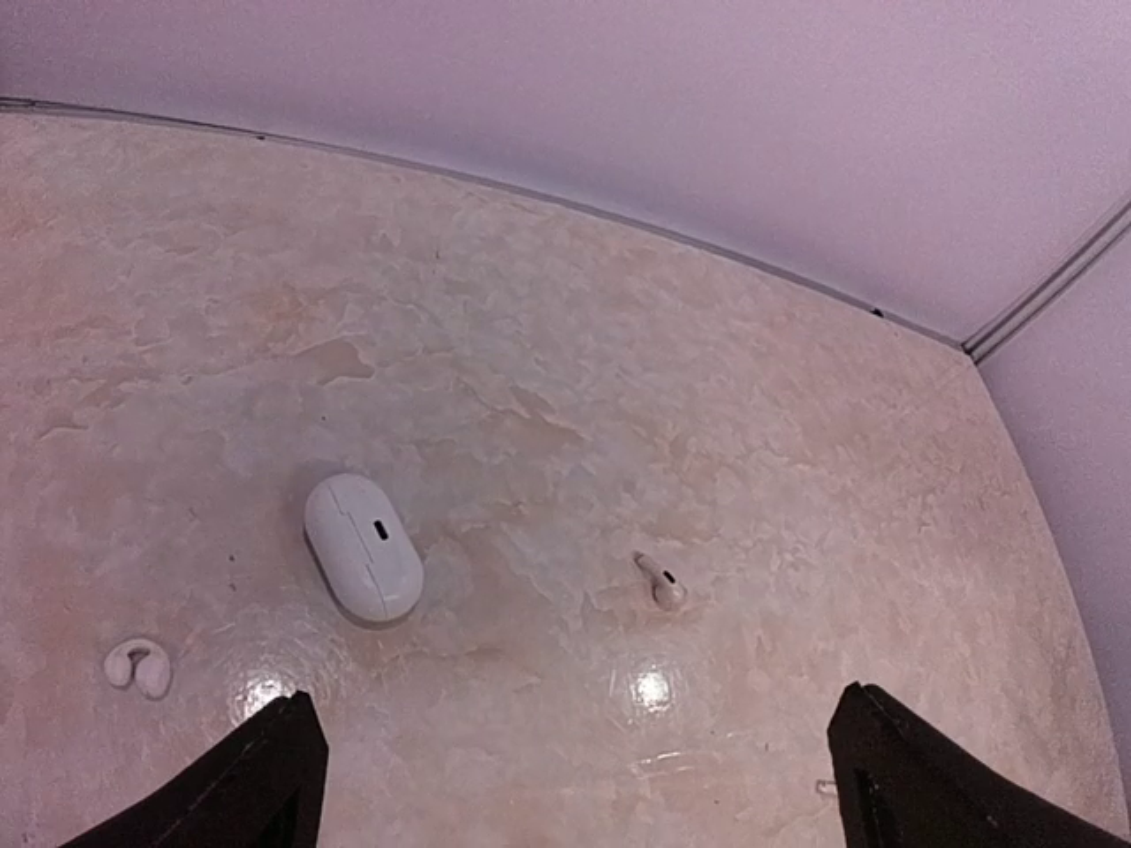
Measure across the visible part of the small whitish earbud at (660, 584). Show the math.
True size ≈ 3.5 cm
Edges: (633, 558), (680, 604)
Size in the image = √((680 − 633)² + (604 − 558)²) = 66 px
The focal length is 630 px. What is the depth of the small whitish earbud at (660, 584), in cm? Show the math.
Distance = focal length × true size ÷ size in the image = 630 × 3.5 ÷ 66 = 33.4 cm
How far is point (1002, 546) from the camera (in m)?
0.513
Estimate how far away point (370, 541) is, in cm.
24.5
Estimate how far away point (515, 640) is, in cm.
27.3
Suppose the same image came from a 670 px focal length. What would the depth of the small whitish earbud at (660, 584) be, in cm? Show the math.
Distance = focal length × true size ÷ size in the image = 670 × 3.5 ÷ 66 = 35.5 cm
